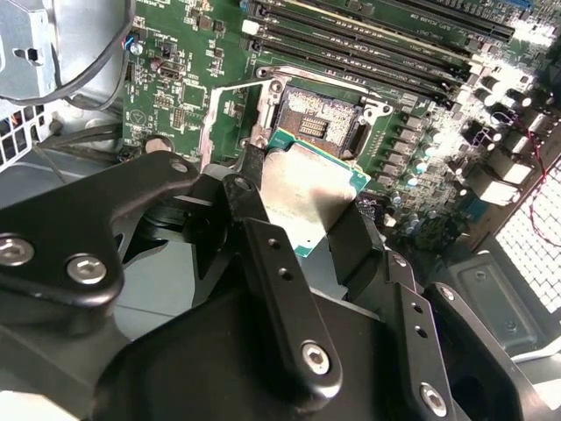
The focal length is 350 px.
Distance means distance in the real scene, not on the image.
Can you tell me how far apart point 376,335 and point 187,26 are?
0.740 feet

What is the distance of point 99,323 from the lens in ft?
0.209

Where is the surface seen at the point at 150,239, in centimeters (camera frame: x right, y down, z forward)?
(-4.1, 1.0, 10.9)

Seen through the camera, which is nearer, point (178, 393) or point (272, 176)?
point (178, 393)

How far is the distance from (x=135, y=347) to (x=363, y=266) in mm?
86

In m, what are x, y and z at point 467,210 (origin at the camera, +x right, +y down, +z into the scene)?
(0.166, 0.002, 0.304)

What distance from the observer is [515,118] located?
0.243 meters

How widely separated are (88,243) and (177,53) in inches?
8.11

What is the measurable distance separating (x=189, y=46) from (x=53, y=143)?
14.3 centimetres

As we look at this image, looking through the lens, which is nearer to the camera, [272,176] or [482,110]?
[272,176]

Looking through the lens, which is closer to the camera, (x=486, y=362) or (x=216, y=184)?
(x=486, y=362)

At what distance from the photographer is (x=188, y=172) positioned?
0.106 meters

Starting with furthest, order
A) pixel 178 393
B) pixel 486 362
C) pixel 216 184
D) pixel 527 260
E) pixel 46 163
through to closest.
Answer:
pixel 46 163, pixel 527 260, pixel 216 184, pixel 486 362, pixel 178 393

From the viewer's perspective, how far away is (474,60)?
0.215m

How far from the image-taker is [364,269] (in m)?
0.124

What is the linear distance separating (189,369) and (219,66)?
0.225m

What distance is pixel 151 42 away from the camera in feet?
0.769

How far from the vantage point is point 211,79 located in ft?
0.814

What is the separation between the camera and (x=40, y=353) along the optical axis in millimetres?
57

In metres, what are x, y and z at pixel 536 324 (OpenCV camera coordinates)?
(0.167, 0.076, 0.223)

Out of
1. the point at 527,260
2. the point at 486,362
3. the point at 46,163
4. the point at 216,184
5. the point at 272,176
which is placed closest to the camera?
the point at 486,362

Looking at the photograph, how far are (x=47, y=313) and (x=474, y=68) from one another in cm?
26.9

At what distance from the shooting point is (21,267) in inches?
2.32
